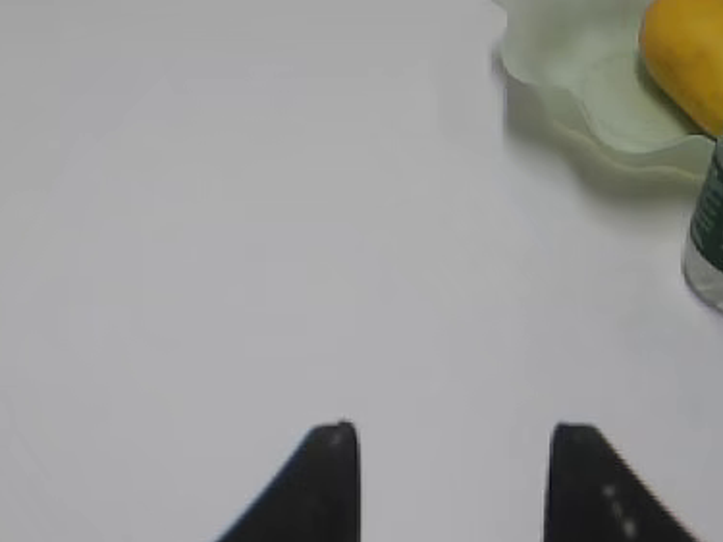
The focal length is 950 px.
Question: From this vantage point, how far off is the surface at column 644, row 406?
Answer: Around 16.2 in

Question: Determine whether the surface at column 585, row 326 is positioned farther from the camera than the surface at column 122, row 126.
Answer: No

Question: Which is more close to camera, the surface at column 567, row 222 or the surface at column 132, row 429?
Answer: The surface at column 132, row 429

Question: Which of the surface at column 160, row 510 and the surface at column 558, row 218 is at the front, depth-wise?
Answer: The surface at column 160, row 510

